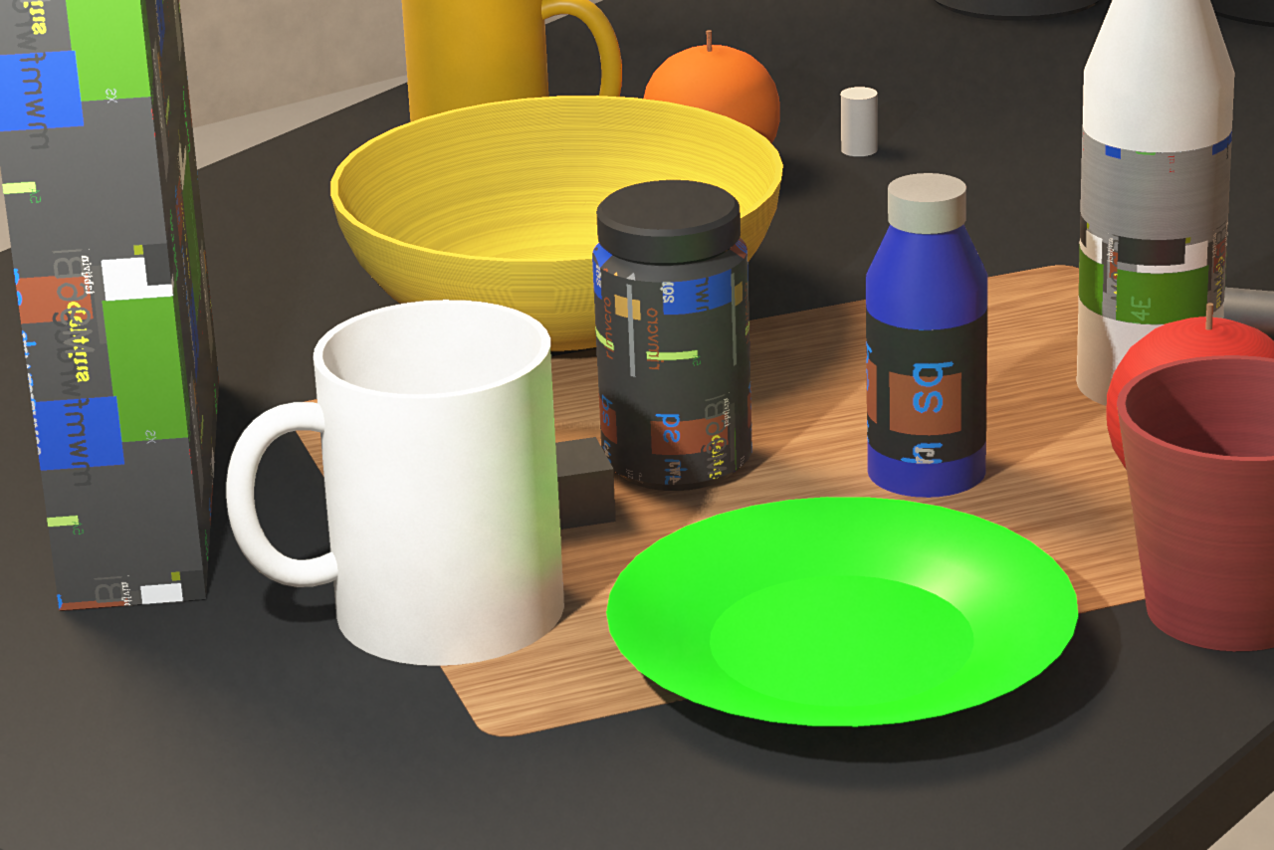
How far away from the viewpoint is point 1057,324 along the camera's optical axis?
140.7cm

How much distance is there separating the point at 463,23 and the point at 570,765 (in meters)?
0.521

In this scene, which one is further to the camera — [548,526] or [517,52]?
[517,52]

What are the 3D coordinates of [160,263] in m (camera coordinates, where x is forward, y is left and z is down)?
(1.149, 0.171, -0.058)

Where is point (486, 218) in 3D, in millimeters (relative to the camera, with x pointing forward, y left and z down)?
(1491, 70, -96)

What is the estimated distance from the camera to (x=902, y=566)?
119.8 cm

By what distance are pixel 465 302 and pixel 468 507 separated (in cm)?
9.2

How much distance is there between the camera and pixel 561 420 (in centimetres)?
133.9

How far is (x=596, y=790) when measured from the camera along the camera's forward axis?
1079 mm

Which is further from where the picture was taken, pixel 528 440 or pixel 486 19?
pixel 486 19

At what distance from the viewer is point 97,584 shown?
120.2 centimetres

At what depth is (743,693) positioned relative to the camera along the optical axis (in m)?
1.116

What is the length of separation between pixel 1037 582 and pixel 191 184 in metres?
0.387

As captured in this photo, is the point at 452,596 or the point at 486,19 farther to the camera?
the point at 486,19

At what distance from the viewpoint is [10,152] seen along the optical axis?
3.694ft

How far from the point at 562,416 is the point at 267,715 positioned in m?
0.256

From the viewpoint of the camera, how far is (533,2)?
5.006ft

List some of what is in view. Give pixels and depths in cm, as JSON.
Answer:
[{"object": "jar", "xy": [673, 334], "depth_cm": 124.0}, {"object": "cap", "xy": [859, 121], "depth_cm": 159.3}]
